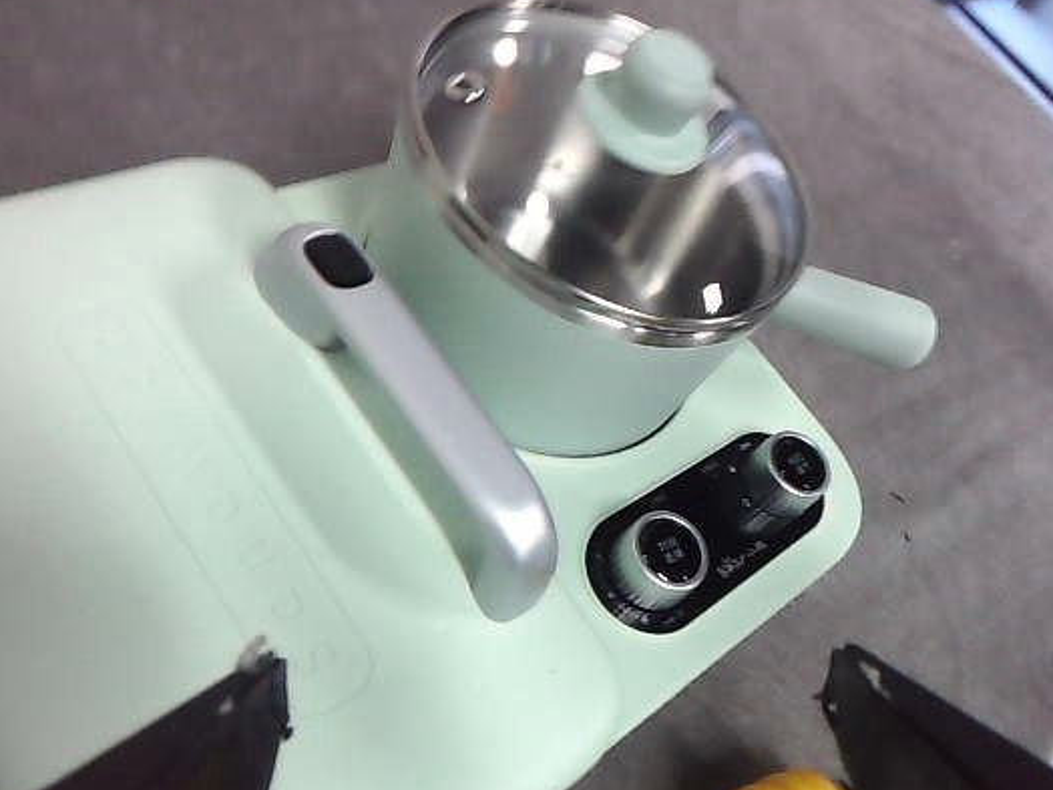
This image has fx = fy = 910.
**Question:** Grasp planning: width of the knob at (658, 557)?
A. 75 mm B. 154 mm C. 36 mm D. 316 mm
**Answer:** C

**Question:** What's the overall length of the lid at (591, 157)?
A. 86 mm B. 274 mm C. 154 mm D. 490 mm
**Answer:** C

**Question:** Find the distance between the lid at (591, 157) and the knob at (658, 557).
A. 244 mm B. 144 mm
**Answer:** B

